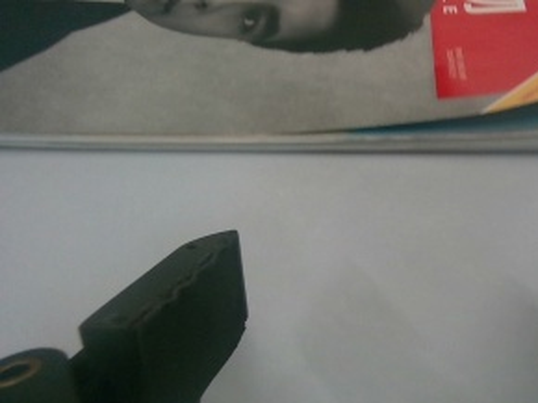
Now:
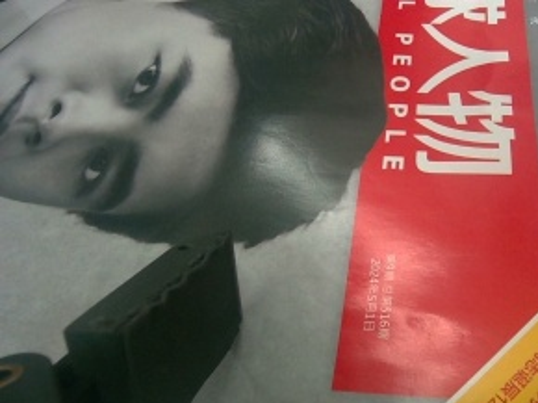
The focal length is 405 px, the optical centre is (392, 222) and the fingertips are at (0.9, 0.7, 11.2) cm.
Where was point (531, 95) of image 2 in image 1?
out of view
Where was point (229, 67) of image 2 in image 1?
out of view
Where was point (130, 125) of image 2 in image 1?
out of view
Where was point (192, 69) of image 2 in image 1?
out of view
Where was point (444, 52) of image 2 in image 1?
out of view
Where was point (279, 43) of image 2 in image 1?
out of view
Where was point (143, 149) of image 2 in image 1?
[281, 9]
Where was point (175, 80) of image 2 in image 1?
out of view
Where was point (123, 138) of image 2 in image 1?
[265, 4]
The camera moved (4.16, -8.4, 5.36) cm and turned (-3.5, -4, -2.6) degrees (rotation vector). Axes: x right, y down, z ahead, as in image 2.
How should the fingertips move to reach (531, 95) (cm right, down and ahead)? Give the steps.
Same point in image 1: out of view, so can't triangulate
Estimated depth: about 12.1 cm
Right of the camera = (x - centre x) * depth / focal length = (531 - 392) * 12.1 / 405 = 4.2 cm
Down from the camera = (y - centre y) * depth / focal length = (95 - 222) * 12.1 / 405 = -3.8 cm
Offset = (right, down, depth) - fingertips = (4.2, -3.8, 12.1) - (0.9, 0.7, 11.2) = (3.3, -4.5, 0.9) cm
Between the fingers? no
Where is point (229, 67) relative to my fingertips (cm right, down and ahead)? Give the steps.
Same point in image 1: out of view, so can't triangulate
Estimated depth: about 13.1 cm
Right of the camera = (x - centre x) * depth / focal length = (229 - 392) * 13.1 / 405 = -5.3 cm
Down from the camera = (y - centre y) * depth / focal length = (67 - 222) * 13.1 / 405 = -5.0 cm
Offset = (right, down, depth) - fingertips = (-5.3, -5.0, 13.1) - (0.9, 0.7, 11.2) = (-6.2, -5.7, 1.9) cm
Between the fingers? no
